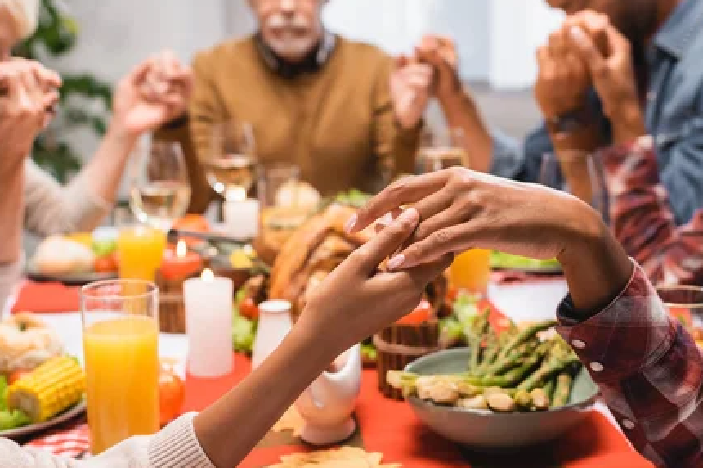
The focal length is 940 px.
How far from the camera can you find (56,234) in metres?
2.43

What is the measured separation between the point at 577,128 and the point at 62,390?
143 centimetres

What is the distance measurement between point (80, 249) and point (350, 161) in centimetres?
161

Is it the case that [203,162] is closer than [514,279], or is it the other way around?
[514,279]

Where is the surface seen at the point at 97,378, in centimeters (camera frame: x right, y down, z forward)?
(-32, 18, 122)

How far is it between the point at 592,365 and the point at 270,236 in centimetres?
92

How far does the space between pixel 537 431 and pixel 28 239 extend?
3600 mm

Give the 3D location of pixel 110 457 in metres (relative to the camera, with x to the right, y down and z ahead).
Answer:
(-0.25, 0.23, 0.99)

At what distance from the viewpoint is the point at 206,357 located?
1.53 metres

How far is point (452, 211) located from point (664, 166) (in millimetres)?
1662

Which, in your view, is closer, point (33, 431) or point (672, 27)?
point (33, 431)

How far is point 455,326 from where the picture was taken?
59.4 inches

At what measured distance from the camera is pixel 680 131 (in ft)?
7.77

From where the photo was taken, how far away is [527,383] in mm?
1212

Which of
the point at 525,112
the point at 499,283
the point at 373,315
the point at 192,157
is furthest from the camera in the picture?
the point at 525,112

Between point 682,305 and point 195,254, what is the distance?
0.91 m

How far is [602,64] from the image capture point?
2.06 meters

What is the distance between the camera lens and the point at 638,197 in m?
1.88

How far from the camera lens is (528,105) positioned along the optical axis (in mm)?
4415

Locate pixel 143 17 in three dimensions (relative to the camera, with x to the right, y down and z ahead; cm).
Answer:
(-102, -106, 468)

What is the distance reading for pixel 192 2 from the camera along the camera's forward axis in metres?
4.78

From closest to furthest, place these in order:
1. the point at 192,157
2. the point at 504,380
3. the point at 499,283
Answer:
the point at 504,380, the point at 499,283, the point at 192,157

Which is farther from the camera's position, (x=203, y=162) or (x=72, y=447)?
(x=203, y=162)
